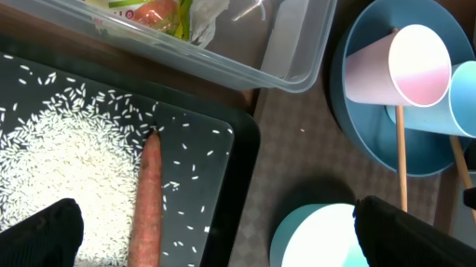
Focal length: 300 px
Suppose the picture is drawn on a screen starting at its bottom row. Which shows up first, the wooden chopstick at pixel [459, 157] or the pink cup at pixel [403, 58]?
The wooden chopstick
In the camera view, is neither 'the gripper is left of the carrot at pixel [144, 244]' nor 'the carrot at pixel [144, 244] is right of the gripper' false?
No
Which way should the gripper move sideways to bump into the wooden chopstick at pixel [459, 157], right or left, from the camera's view?
Right
If the image were mirrored left-to-right, which side would the light-blue cup at pixel [463, 115] be on relative to the carrot at pixel [144, 244], left or right?
Left
In a Cartesian frame with y pointing up over the image, would subtracting the y of the wooden chopstick at pixel [459, 157] from the y of the pink cup at pixel [403, 58] give a negative or positive number?
Positive
